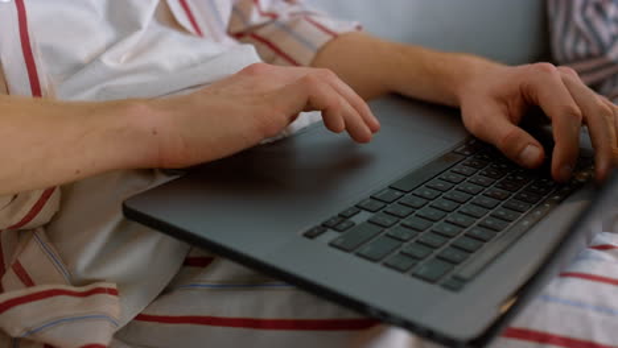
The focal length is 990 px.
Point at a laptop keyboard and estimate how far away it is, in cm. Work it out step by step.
Pixel: (449, 214)
Opposite edges: (304, 235), (592, 174)
Apparent size = sqrt((592 - 304)^2 + (235 - 174)^2) = 294 px
Actual size: about 22.5 cm
Depth = focal length * actual size / apparent size = 990 * 22.5 / 294 = 75.8 cm
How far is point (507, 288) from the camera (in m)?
0.674
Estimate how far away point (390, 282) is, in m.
0.671
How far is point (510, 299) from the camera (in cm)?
66.5
